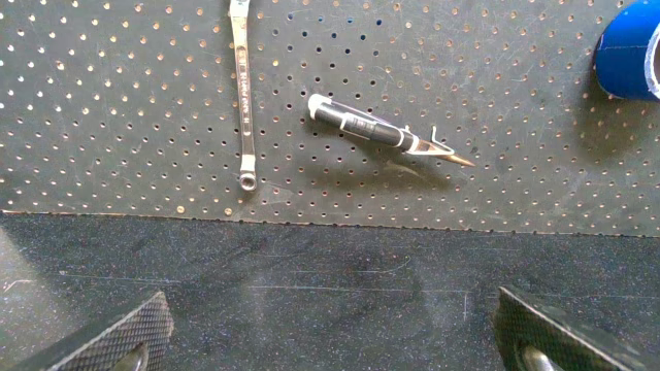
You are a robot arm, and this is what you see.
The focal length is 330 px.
Question: I need the offset from my fingertips to the wrench seen at column 237, row 26 along my own left/right, up/down and forward/back axes. Roughly is fine. Reply in plain English.
Answer: The hand-frame displacement from the fingertips to the wrench seen at column 237, row 26 is 8 cm left, 7 cm up and 24 cm forward.

Question: To aim at the tape roll seen at column 626, row 51, where should the TCP go, across and up or down? Roughly is fine. Reply in plain English.
Answer: Aiming the tool tip at the tape roll seen at column 626, row 51 without moving forward requires 25 cm right and 5 cm up.

Question: In this wrist-cam shot, is the pegboard seen at column 120, row 138 on the left or the right side of the fingers? Reply in plain English.
Answer: To reach the pegboard seen at column 120, row 138, the hand has to go left.

